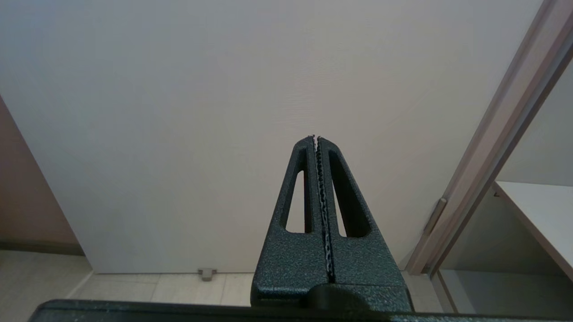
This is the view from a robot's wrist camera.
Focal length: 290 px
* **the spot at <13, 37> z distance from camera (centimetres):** 47
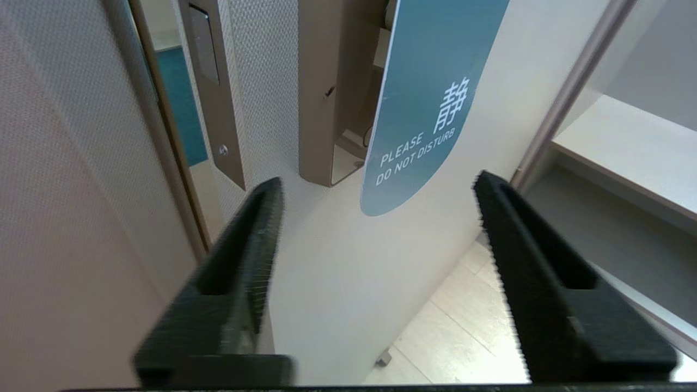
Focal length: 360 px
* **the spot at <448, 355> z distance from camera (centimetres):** 99
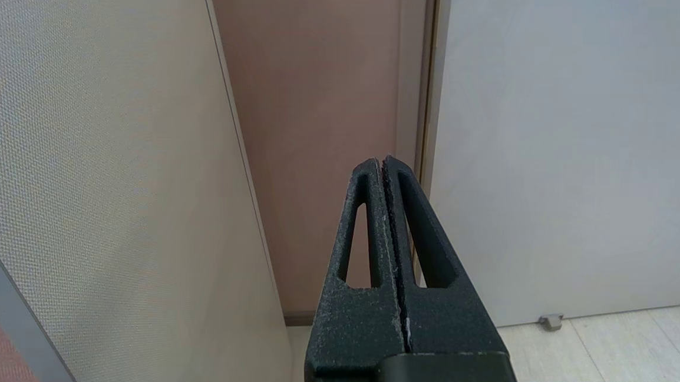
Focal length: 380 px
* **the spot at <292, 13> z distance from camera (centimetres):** 55
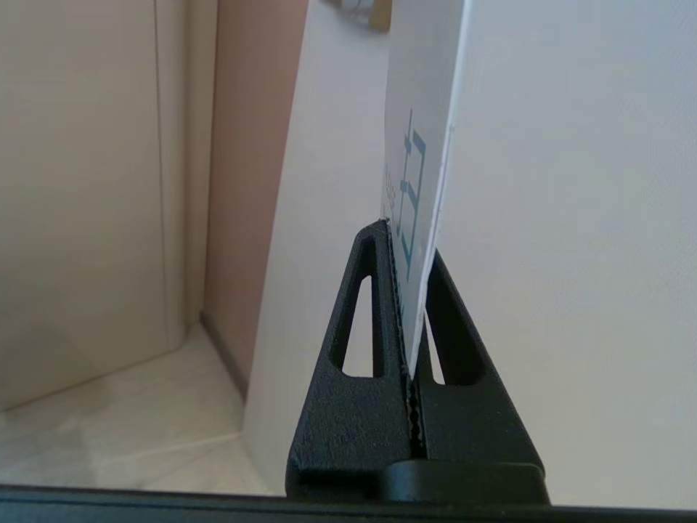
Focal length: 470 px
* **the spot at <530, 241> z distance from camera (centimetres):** 29
